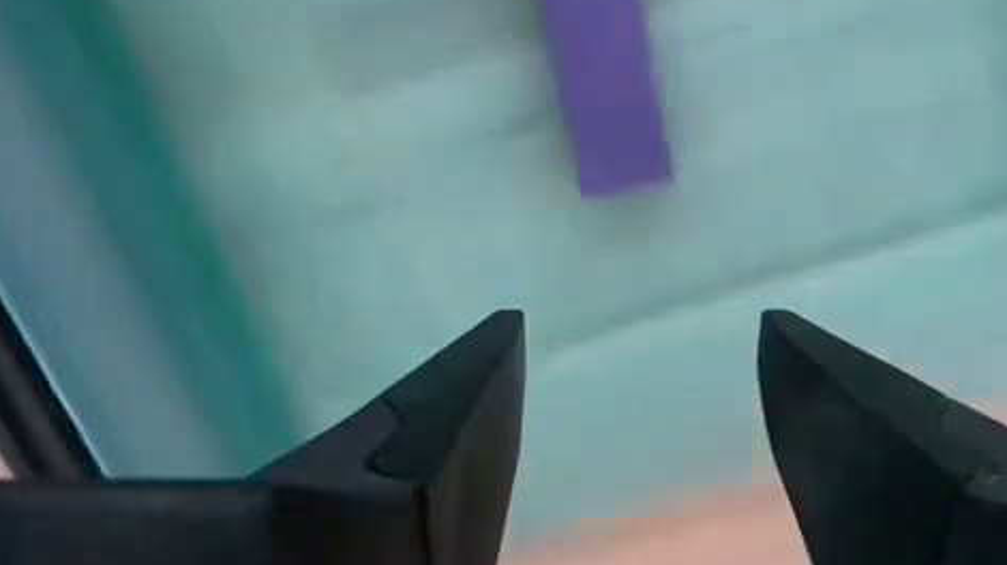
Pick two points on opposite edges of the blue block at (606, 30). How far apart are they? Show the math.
Real size ≈ 2.6 cm
Endpoints: (544, 42), (645, 23)
Size in the image = √((645 − 544)² + (42 − 23)²) = 103 px
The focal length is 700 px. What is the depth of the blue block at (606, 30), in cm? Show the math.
Distance = focal length × real size / size in the image = 700 × 2.6 / 103 = 17.7 cm
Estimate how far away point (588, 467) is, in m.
0.22
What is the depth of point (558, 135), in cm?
19.1
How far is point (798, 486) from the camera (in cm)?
9.1
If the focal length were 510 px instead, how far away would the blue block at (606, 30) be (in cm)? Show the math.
Distance = focal length × real size / size in the image = 510 × 2.6 / 103 = 12.9 cm
